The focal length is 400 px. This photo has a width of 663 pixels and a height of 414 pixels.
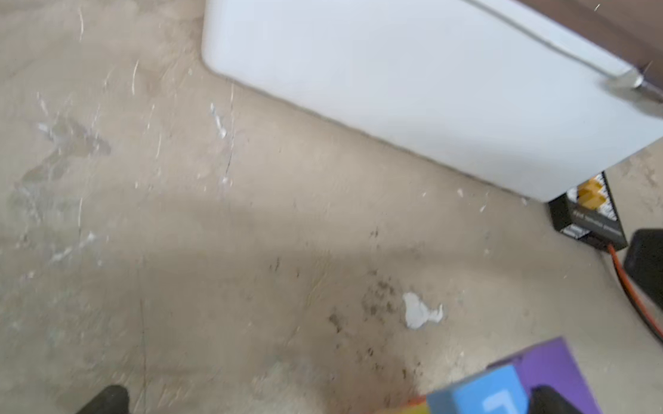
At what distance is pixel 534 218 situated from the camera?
1.157 ft

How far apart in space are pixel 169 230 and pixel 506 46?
8.32 inches

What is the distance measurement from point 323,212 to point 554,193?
0.206m

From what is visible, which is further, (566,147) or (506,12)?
(566,147)

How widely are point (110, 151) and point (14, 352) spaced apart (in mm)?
102

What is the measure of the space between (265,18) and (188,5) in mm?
109

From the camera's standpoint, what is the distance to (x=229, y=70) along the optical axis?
0.266 metres

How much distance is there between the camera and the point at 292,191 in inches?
10.33

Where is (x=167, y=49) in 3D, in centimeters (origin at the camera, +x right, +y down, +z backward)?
(-11.3, -10.2, -27.2)

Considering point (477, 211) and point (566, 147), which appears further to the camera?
point (477, 211)

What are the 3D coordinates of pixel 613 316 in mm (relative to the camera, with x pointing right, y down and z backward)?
(230, 83, -336)

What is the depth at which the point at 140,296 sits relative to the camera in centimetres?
19.9

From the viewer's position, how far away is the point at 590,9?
0.684 ft

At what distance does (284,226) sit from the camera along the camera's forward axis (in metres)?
0.249

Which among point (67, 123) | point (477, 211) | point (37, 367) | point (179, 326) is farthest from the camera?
point (477, 211)

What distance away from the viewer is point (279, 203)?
10.03 inches

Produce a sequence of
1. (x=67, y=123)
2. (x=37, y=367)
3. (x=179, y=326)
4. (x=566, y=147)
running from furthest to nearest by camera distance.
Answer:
(x=566, y=147) → (x=67, y=123) → (x=179, y=326) → (x=37, y=367)

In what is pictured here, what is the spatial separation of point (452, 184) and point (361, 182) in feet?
0.284

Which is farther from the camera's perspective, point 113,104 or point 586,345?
point 586,345

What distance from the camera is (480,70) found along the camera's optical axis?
240 millimetres

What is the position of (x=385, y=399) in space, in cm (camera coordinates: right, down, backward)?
(3.0, 9.8, -22.6)

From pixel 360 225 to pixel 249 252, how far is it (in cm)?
7.8

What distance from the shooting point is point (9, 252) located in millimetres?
185
